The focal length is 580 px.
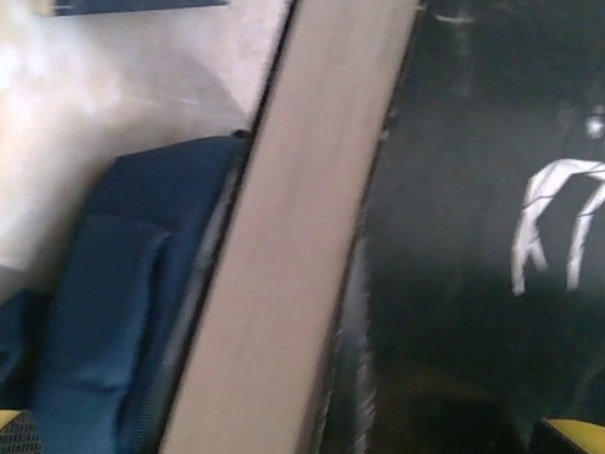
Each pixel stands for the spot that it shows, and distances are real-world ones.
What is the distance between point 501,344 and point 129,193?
0.721ft

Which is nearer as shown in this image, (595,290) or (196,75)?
(595,290)

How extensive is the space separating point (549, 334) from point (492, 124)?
0.124 ft

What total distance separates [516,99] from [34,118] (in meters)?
0.21

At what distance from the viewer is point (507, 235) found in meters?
0.10

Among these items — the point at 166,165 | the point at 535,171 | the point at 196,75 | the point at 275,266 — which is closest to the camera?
the point at 275,266

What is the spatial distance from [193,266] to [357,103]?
0.678ft

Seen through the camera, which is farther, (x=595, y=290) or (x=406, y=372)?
(x=595, y=290)

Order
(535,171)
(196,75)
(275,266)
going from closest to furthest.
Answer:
(275,266), (535,171), (196,75)

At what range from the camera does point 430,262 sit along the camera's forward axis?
0.09 m

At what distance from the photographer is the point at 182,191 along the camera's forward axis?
0.29 metres

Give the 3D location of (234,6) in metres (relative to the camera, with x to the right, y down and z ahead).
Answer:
(-0.050, -0.162, 0.425)

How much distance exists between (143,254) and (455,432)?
0.19 m

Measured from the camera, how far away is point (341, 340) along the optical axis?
0.08 meters

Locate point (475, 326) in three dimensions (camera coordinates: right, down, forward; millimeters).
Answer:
(27, 16, 92)

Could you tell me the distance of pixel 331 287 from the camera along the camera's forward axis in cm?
8.2

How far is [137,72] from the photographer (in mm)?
315

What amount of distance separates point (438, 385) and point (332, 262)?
0.083ft

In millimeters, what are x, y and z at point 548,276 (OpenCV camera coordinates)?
(43, 9, 102)

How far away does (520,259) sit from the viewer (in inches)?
3.90

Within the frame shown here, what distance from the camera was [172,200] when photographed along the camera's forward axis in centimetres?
28.4

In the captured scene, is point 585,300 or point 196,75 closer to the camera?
point 585,300

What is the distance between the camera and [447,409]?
0.09 meters
